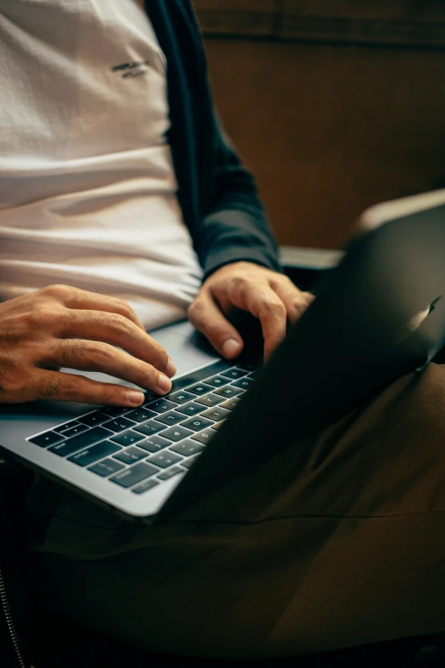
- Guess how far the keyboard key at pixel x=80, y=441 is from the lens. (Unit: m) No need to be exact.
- 0.56 meters
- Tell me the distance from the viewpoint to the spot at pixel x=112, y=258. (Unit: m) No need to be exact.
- 0.75 meters
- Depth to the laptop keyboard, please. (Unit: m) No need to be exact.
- 0.57 meters
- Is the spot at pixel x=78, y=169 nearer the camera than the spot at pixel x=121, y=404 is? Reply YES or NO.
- NO
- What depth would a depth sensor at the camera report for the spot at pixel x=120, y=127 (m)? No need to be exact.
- 0.78 meters
